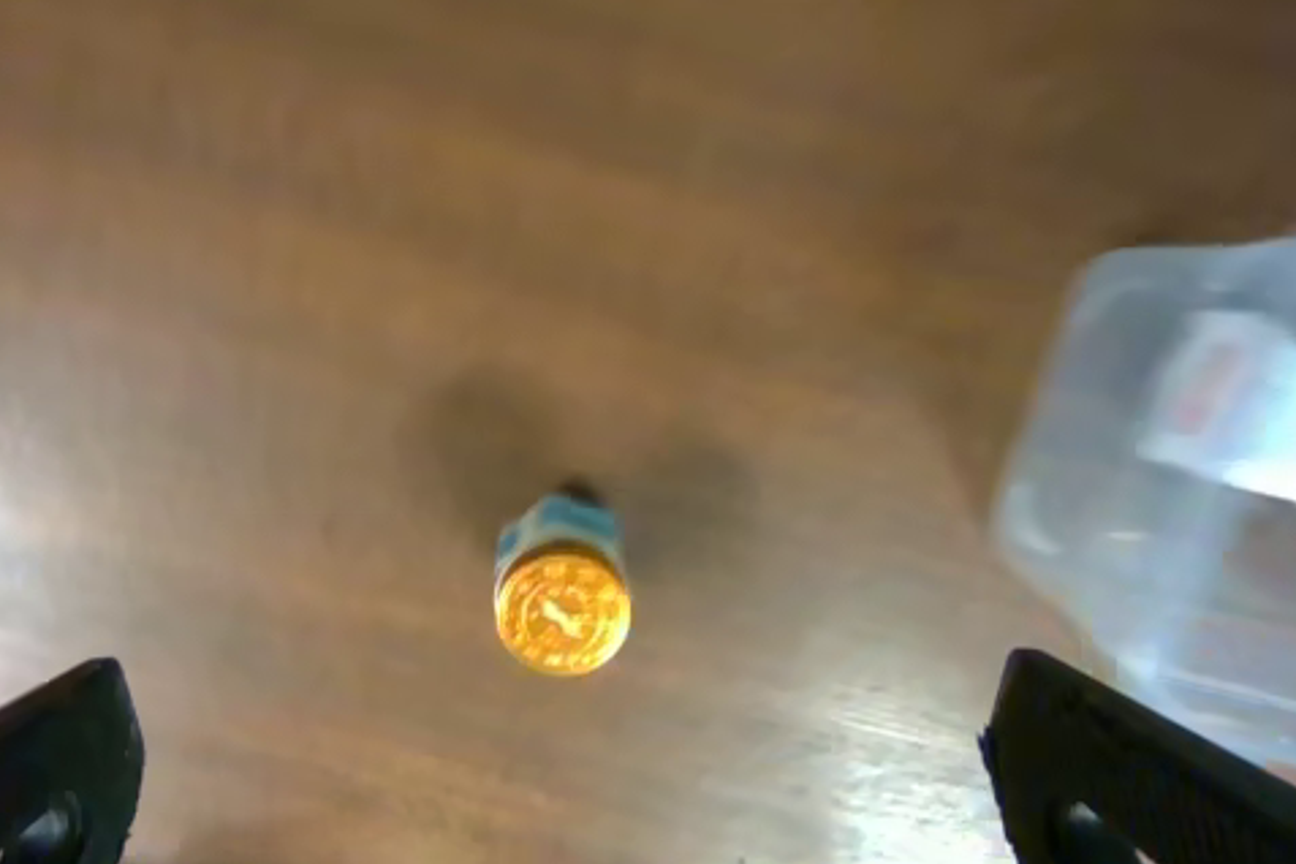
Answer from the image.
Check whether the gold-capped small bottle measures more than 3 inches from side to side.
[A] No
[B] Yes
Answer: [A]
